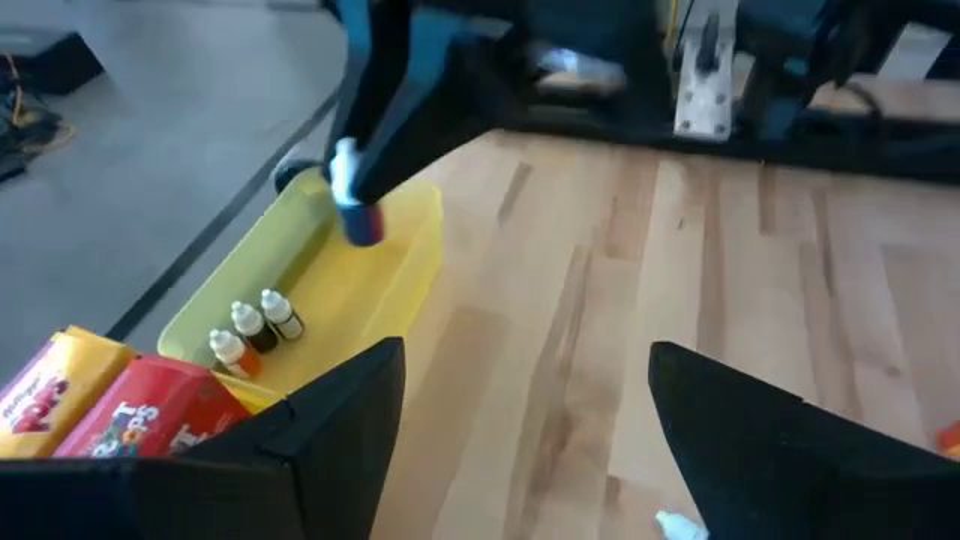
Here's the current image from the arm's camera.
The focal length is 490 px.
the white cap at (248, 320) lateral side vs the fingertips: left
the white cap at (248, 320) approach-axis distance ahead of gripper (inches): 8.0
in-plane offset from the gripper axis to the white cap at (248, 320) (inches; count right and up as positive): (-6.8, -3.4)
